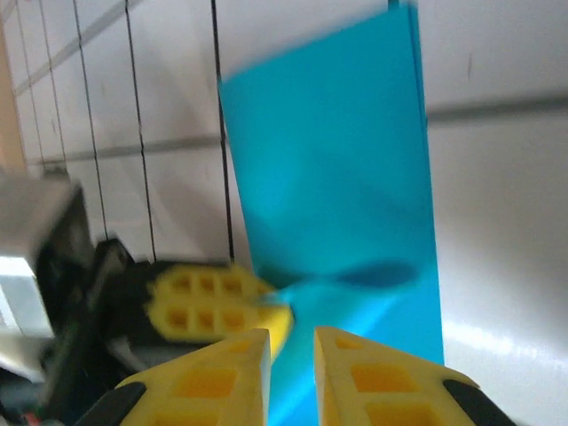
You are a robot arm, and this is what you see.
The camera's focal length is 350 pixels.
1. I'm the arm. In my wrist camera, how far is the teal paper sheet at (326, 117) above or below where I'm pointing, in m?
up by 0.045
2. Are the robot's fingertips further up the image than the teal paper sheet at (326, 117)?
no
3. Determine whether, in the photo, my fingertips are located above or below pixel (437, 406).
above
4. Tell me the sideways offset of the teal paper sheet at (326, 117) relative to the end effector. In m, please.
right by 0.015
